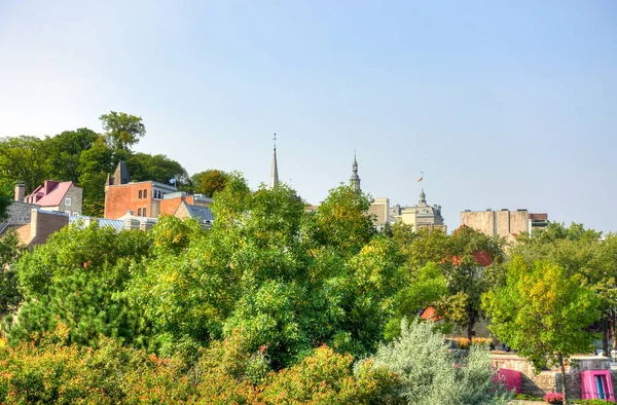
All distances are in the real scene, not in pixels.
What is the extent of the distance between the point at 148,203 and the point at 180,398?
62.6 metres

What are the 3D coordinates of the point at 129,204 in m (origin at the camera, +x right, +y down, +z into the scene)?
(-20.25, 0.17, 78.94)

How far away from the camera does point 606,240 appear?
180 feet

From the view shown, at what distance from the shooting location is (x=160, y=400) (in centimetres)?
1641

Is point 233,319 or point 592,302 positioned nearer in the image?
point 233,319

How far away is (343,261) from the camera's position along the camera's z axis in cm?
2386

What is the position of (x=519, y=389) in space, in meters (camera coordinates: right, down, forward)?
(11.10, 9.81, 36.75)

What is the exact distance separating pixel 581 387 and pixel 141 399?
91.3 ft

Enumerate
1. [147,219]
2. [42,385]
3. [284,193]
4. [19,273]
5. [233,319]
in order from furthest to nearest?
[147,219]
[19,273]
[284,193]
[233,319]
[42,385]

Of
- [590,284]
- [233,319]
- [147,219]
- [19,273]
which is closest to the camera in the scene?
[233,319]

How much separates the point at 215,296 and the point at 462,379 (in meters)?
8.10

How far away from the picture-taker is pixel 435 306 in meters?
47.0

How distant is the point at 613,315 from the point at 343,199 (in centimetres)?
3580

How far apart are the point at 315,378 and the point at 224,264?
608cm

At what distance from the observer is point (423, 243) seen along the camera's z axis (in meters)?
53.0

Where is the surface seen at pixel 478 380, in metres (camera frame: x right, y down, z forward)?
(4.80, 5.03, 19.73)

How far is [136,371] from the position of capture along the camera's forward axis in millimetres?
18234

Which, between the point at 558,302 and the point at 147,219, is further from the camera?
the point at 147,219

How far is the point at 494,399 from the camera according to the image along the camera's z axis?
19.1 meters

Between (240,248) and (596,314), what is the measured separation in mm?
20296

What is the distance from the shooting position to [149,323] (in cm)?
2514

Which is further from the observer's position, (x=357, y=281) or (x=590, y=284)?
(x=590, y=284)

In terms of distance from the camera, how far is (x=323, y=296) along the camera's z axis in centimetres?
2234
